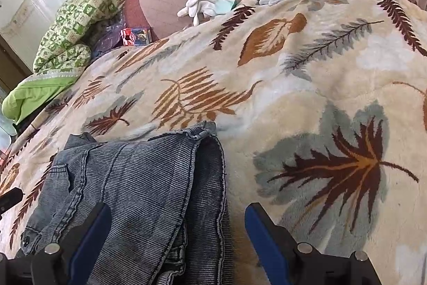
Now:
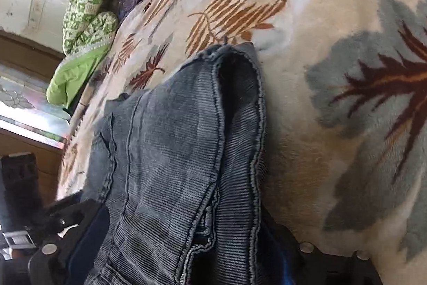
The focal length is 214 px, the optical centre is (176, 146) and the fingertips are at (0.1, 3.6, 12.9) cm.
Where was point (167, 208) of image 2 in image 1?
[142, 240]
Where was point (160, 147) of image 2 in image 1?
[140, 194]
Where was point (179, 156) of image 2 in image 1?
[155, 204]
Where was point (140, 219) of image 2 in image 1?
[113, 246]
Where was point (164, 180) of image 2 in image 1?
[140, 219]
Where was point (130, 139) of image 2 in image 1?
[108, 180]
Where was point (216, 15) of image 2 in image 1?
[188, 88]
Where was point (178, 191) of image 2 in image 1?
[150, 229]
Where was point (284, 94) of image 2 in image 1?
[234, 169]
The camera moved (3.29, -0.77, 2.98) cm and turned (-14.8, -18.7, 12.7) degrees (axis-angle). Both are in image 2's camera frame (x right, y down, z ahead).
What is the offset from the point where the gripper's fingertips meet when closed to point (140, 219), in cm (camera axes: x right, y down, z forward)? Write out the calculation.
In image 1: (113, 246)
Lens distortion: too large to triangulate
Depth ~ 12.6 cm
Right of the camera ~ -2.2 cm
Down from the camera ~ 4.5 cm
From the fingertips = (right, down, depth) - fingertips = (-2.2, 4.5, 12.6) - (0.1, 3.6, 12.9) = (-2.3, 0.9, -0.3) cm
Would closing now pinch that exact spot? maybe
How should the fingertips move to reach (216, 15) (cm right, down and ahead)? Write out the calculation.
In image 1: (188, 88)
Lens distortion: too large to triangulate
Depth ~ 22.8 cm
Right of the camera ~ 5.0 cm
Down from the camera ~ -16.2 cm
From the fingertips = (right, down, depth) - fingertips = (5.0, -16.2, 22.8) - (0.1, 3.6, 12.9) = (4.9, -19.8, 9.9) cm
Would closing now pinch that exact spot? no
